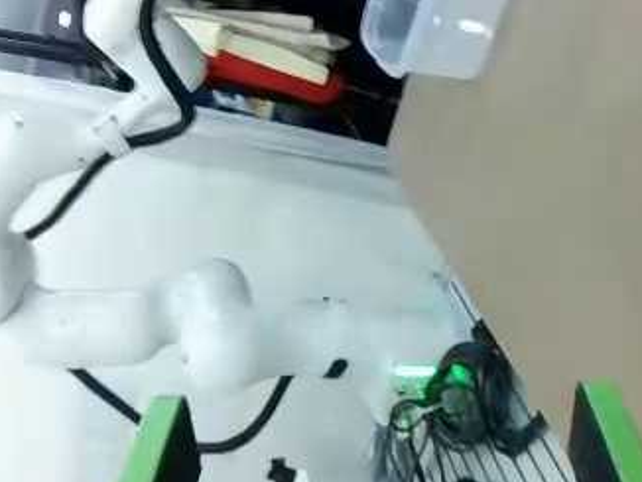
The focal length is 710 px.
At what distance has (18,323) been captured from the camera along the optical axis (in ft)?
2.910

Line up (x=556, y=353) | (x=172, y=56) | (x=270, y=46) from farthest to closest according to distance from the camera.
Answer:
(x=270, y=46), (x=172, y=56), (x=556, y=353)

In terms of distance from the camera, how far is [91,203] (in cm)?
200.0

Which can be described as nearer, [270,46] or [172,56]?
[172,56]

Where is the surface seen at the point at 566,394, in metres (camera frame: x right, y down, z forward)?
(0.192, 0.123, 0.531)

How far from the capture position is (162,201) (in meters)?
2.026

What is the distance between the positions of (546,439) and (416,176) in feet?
1.246

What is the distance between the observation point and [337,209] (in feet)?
6.937

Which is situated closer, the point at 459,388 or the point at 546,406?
the point at 546,406

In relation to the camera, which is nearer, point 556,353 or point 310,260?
point 556,353

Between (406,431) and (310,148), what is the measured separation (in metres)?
1.446

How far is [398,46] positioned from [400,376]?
1.495ft

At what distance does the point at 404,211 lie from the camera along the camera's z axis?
2.159m

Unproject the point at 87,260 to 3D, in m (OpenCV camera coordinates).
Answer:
(-0.706, 0.064, 2.072)

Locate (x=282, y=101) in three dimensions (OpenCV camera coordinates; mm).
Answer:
(-129, -458, 2306)

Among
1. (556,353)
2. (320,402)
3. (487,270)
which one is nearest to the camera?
(556,353)

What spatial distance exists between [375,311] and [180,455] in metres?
0.898

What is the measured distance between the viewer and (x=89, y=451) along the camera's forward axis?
2.399 metres

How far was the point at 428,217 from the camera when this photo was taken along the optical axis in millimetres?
866

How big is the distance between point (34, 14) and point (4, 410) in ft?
13.707

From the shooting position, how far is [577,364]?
524 mm

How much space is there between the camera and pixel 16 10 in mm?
4843

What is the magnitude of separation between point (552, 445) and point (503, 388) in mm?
130
